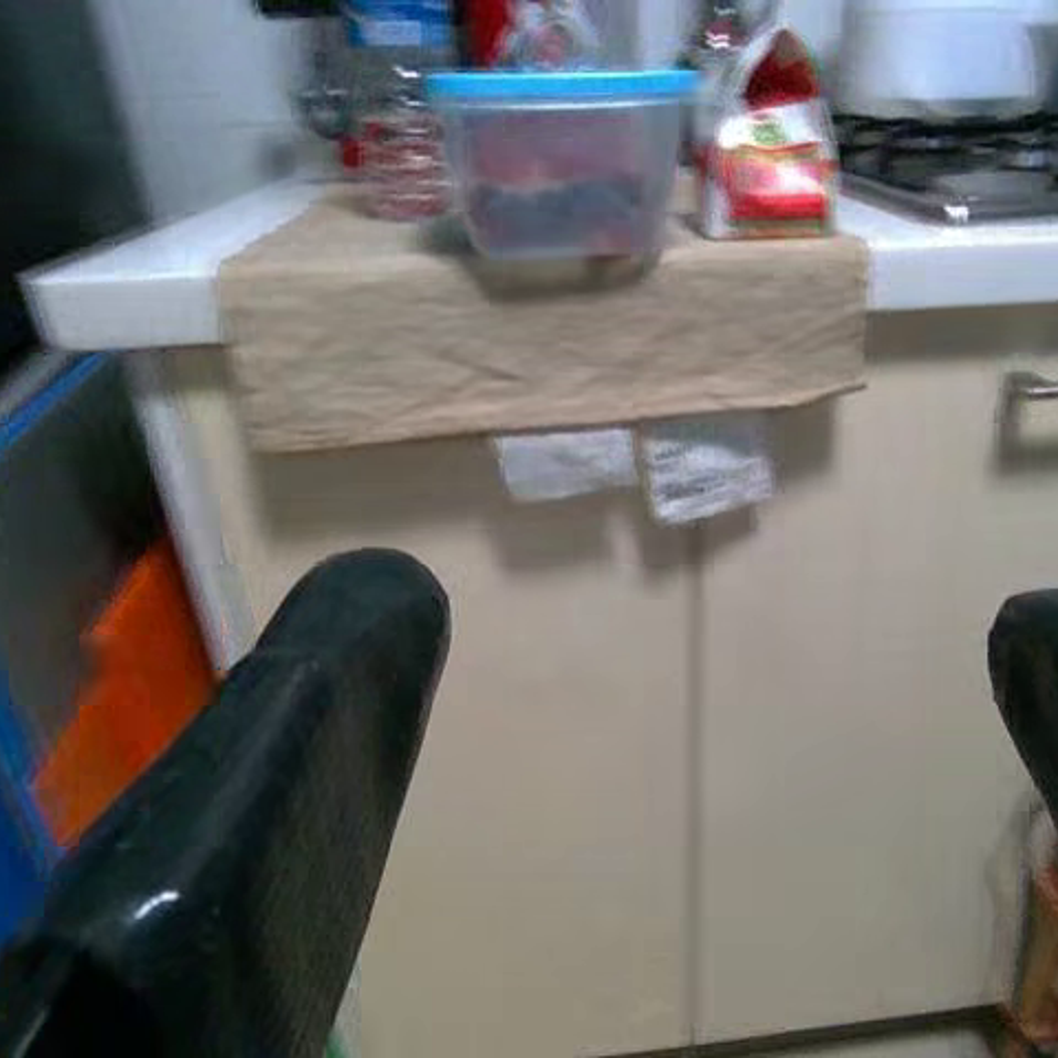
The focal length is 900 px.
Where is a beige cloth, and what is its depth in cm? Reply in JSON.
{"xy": [545, 322], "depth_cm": 47.7}
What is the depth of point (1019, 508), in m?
0.594
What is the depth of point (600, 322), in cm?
48.1
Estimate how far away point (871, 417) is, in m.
0.555
